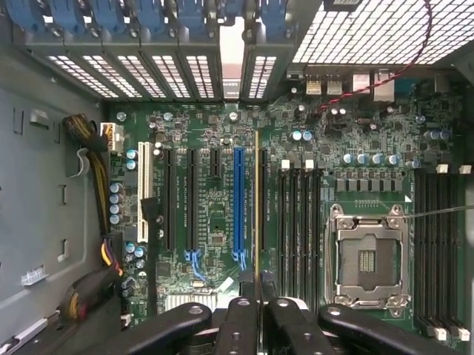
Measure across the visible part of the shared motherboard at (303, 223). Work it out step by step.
Physical span ≈ 30.1 cm
Opposite edges: (123, 234), (455, 214)
Span in pixels = sqrt((455 - 123)^2 + (234 - 214)^2) = 333 px
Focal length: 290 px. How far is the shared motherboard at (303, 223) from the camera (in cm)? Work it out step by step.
Distance = focal length * physical span / span in pixels = 290 * 30.1 / 333 = 26.2 cm
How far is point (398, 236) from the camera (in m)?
0.26
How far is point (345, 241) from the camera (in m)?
0.26
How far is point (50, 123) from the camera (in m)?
0.19
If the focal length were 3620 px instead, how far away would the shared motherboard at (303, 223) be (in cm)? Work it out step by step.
Distance = focal length * physical span / span in pixels = 3620 * 30.1 / 333 = 327.2 cm
